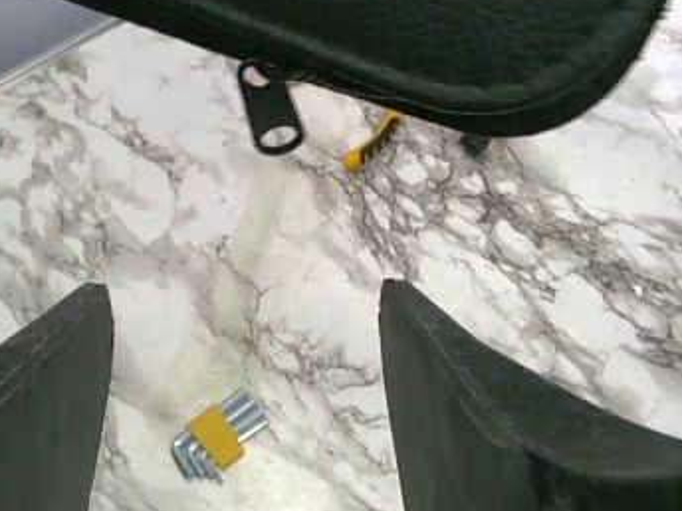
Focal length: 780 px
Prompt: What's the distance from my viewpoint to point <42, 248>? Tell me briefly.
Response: Roughly 54.1 cm from the viewpoint.

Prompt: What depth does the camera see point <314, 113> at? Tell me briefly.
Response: Depth: 61.1 cm.

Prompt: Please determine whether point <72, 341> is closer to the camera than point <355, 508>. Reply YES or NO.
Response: YES

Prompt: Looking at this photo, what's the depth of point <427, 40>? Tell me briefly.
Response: That's 11.8 cm.

